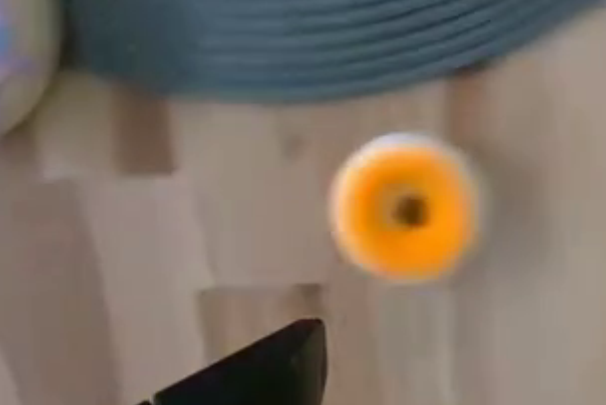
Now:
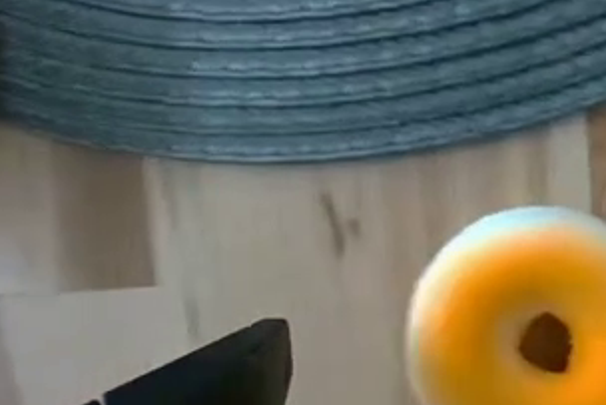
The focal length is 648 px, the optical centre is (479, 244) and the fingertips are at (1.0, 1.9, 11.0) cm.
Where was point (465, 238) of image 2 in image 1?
[367, 149]
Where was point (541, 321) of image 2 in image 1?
[410, 198]
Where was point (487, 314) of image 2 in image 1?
[380, 193]
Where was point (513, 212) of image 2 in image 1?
[396, 135]
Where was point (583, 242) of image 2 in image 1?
[434, 157]
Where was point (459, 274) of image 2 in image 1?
[364, 171]
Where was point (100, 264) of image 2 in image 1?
[139, 160]
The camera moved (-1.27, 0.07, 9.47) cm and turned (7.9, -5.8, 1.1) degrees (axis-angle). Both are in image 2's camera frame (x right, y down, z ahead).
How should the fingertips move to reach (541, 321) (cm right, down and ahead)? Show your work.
In image 1: (410, 198)
Lens distortion: small
Corrected for the turn = (410, 198) rotated by (-7.9, 5.8, -1.1) degrees = (476, 288)
Shift in x = 476 - 541 = -65 px
Pixels from centre = 476 - 479 = -3 px
Depth = (focal length × move right - pixels from centre × move ahead) / shift = (648 × (-1.27) - (-3) × 9.47) / (-65) = (-822.96 - (-28.41)) / (-65) = -794.55 / (-65) = 12.2 cm
Right of the camera = (x - centre x) × depth / focal length = (541 - 479) × 12.2 / 648 = 1.2 cm
Down from the camera = (y - centre y) × depth / focal length = (321 - 244) × 12.2 / 648 = 1.4 cm
From the fingertips = (right, down, depth) - fingertips = (1.2, 1.4, 12.2) - (1.0, 1.9, 11.0) = (0.2, -0.5, 1.2) cm
Between the fingers? maybe
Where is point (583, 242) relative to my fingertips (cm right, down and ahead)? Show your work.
In image 1: (434, 157)
Lens distortion: small
Corrected for the turn = (434, 157) rotated by (-7.9, 5.8, -1.1) degrees = (499, 247)
Shift in x = 499 - 583 = -84 px
Pixels from centre = 499 - 479 = 20 px
Depth = (focal length × move right - pixels from centre × move ahead) / shift = (648 × (-1.27) - 20 × 9.47) / (-84) = (-822.96 - 189.4) / (-84) = -1012.36 / (-84) = 12.1 cm
Right of the camera = (x - centre x) × depth / focal length = (583 - 479) × 12.1 / 648 = 1.9 cm
Down from the camera = (y - centre y) × depth / focal length = (242 - 244) × 12.1 / 648 = 0.0 cm
From the fingertips = (right, down, depth) - fingertips = (1.9, 0.0, 12.1) - (1.0, 1.9, 11.0) = (0.9, -1.9, 1.1) cm
Between the fingers? no
